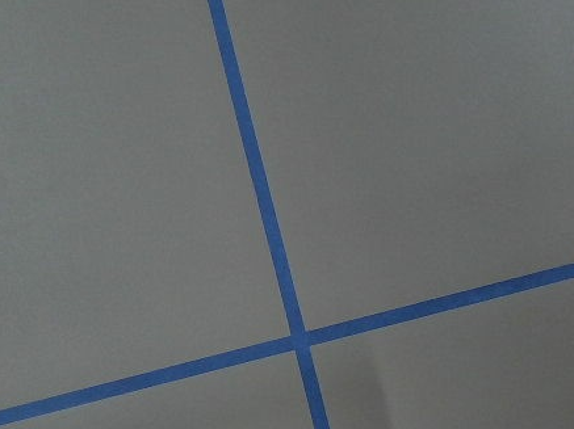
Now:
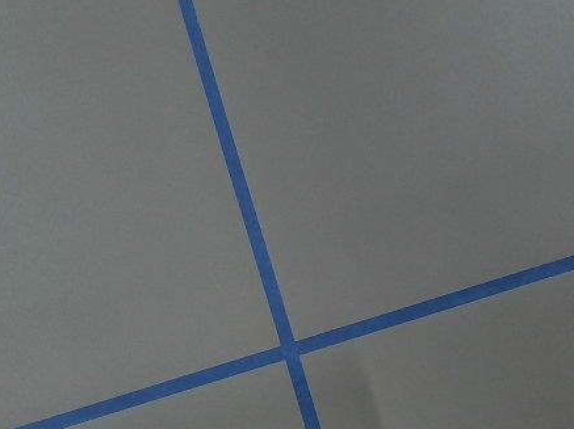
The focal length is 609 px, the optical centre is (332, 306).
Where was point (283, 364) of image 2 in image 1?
[292, 354]
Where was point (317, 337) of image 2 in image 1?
[328, 329]
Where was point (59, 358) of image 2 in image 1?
[63, 337]
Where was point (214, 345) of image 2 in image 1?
[223, 332]
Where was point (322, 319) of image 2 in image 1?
[334, 310]
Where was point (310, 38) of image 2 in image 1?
[335, 17]
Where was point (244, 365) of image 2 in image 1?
[253, 353]
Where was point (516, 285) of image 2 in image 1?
[535, 285]
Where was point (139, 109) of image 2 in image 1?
[155, 83]
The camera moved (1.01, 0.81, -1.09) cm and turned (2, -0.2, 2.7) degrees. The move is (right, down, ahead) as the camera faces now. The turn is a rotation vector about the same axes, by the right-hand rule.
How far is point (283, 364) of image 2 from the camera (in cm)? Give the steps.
Match in image 1: (292, 354)
Lens distortion: small
Corrected for the turn = (292, 354) rotated by (-2, 0.2, -2.7) degrees = (297, 377)
Parallax in x = 297 - 283 = 14 px
Pixels from centre = 297 - 332 = -35 px
Depth = (focal length * move right - pixels from centre * move ahead) / parallax = (609 * 1.01 - (-35) * (-1.09)) / 14 = (615.09 - 38.15) / 14 = 576.94 / 14 = 41.2 cm
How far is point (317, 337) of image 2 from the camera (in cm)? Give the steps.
Match in image 1: (328, 329)
Lens distortion: small
Corrected for the turn = (328, 329) rotated by (-2, 0.2, -2.7) degrees = (332, 350)
Parallax in x = 332 - 317 = 15 px
Pixels from centre = 332 - 332 = 0 px
Depth = (focal length * move right - pixels from centre * move ahead) / parallax = (609 * 1.01 - 0 * (-1.09)) / 15 = (615.09 - 0) / 15 = 615.09 / 15 = 41.0 cm
